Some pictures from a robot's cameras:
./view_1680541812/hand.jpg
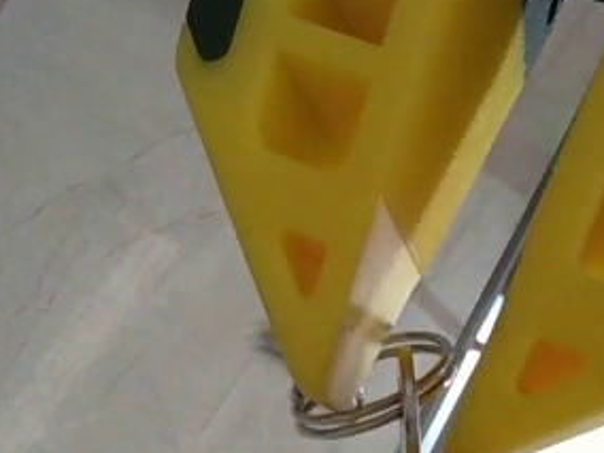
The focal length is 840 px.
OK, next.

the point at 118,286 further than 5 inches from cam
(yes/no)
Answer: Yes
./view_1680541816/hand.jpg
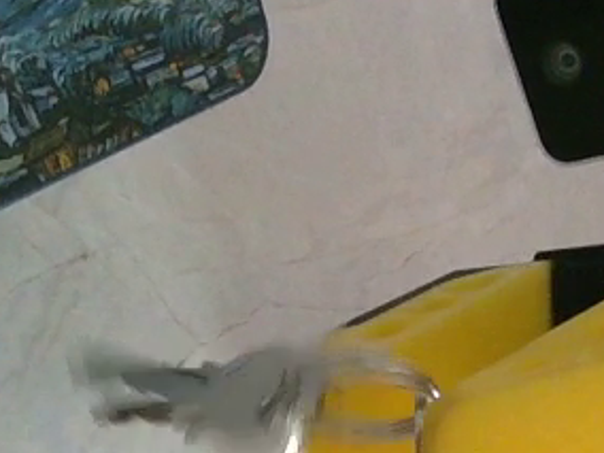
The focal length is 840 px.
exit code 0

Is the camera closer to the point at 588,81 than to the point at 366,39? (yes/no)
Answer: Yes
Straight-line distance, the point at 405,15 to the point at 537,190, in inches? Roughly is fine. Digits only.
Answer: 7
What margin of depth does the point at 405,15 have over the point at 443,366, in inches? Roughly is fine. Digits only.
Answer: 10
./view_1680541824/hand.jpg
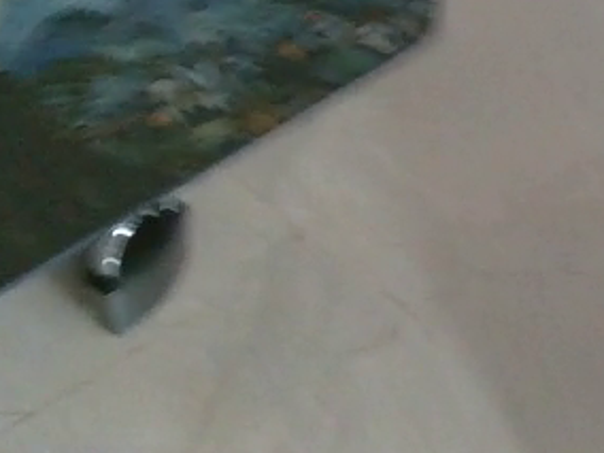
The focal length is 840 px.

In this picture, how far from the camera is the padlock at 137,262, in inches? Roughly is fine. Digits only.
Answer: 8
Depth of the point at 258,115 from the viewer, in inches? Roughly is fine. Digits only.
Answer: 7
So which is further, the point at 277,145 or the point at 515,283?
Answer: point at 515,283
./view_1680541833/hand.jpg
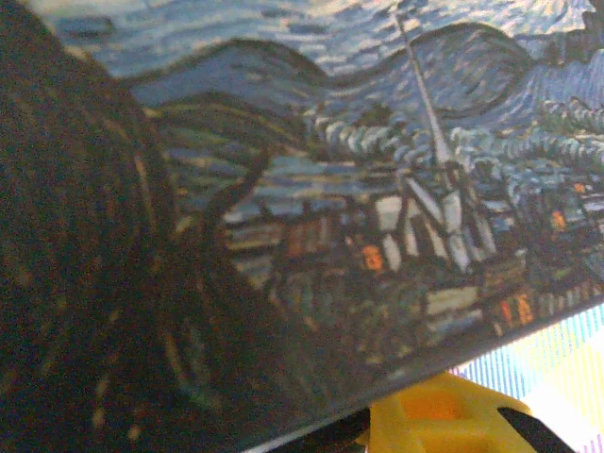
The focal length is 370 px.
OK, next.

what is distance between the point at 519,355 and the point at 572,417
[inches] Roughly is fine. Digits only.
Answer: 4
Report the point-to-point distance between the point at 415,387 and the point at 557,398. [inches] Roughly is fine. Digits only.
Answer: 26
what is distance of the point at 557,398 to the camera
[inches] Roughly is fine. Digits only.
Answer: 22
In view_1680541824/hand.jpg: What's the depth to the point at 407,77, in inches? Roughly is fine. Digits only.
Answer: 12
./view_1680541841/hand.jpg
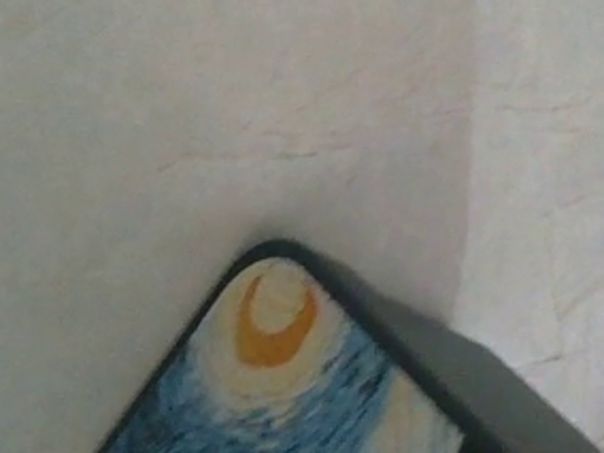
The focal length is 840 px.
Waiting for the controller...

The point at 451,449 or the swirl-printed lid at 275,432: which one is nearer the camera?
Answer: point at 451,449
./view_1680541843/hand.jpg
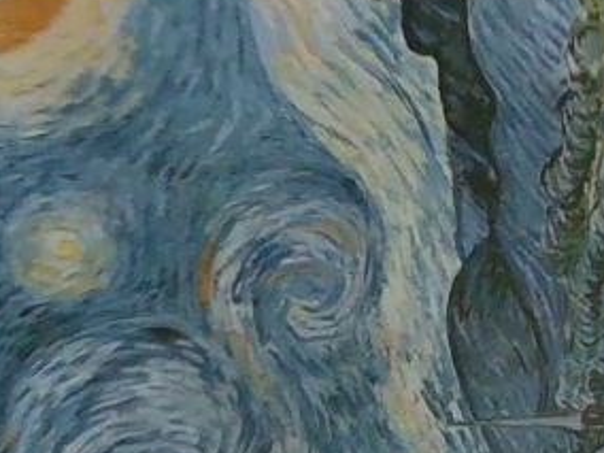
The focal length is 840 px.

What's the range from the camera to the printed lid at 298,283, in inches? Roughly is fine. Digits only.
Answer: 5
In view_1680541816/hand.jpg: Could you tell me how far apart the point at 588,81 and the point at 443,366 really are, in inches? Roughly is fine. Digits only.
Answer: 3
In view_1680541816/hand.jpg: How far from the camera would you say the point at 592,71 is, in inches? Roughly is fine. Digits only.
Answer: 6
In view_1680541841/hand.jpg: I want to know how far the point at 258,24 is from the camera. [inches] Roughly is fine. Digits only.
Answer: 6
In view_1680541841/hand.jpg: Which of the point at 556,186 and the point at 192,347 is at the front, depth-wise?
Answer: point at 192,347
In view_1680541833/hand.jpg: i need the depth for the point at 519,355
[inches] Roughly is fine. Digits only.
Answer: 24
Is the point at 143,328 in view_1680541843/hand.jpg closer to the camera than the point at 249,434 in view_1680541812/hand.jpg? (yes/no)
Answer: Yes
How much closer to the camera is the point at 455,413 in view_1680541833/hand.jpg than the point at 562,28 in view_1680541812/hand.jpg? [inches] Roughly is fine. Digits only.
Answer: 15
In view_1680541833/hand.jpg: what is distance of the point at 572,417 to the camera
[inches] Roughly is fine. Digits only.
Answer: 22
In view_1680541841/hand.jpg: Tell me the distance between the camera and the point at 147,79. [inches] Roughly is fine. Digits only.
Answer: 6
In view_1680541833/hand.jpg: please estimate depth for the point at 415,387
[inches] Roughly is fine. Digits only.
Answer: 3
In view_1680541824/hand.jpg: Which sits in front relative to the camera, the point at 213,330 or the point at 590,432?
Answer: point at 213,330
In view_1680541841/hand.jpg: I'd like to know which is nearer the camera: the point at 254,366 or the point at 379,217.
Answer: point at 254,366
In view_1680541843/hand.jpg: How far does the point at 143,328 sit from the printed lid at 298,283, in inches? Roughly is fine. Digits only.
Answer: 1
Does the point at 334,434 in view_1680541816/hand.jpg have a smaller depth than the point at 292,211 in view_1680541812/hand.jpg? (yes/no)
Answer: No
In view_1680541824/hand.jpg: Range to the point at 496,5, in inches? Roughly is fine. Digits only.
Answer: 13
